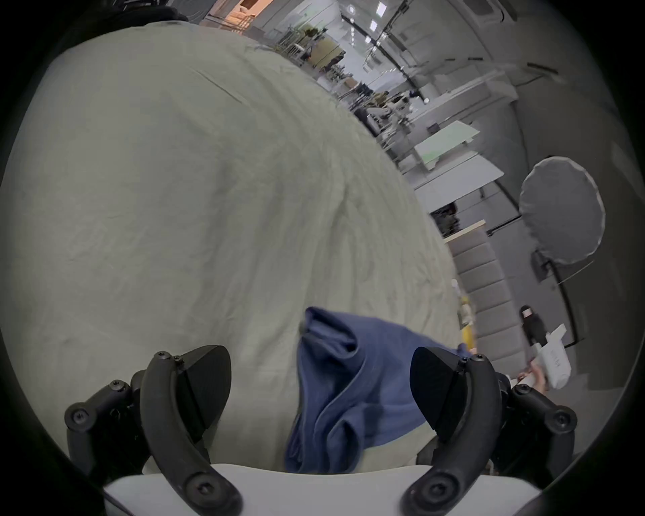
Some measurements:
Input: what is distance between the surface at 458,161 and the surface at 167,234
Reply in plain English.
Output: The distance of the surface at 458,161 from the surface at 167,234 is about 425.4cm.
Input: Estimate the distance between the camera and the surface at 410,309. Reply in plain English.
Output: From the viewpoint of this photo, the surface at 410,309 is 29.9cm away.
Input: Need depth of the surface at 458,161 from the camera. Reply in plain English.
Output: The depth of the surface at 458,161 is 277.5cm.
Input: Is the surface at 167,234 more in the foreground than the surface at 358,240? Answer yes or no.
Output: yes
